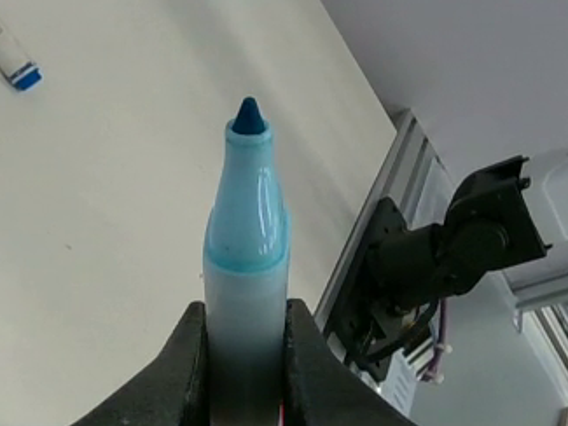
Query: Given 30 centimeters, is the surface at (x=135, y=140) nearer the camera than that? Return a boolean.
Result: false
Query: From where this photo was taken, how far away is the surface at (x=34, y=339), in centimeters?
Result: 30.4 centimeters or so.
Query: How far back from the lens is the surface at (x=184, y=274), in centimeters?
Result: Its depth is about 40.4 centimeters.
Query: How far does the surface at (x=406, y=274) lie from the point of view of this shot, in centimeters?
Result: Close to 56.0 centimeters.
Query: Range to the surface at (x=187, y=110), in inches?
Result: Looks like 18.4 inches.
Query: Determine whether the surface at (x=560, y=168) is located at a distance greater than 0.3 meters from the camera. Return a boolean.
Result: true
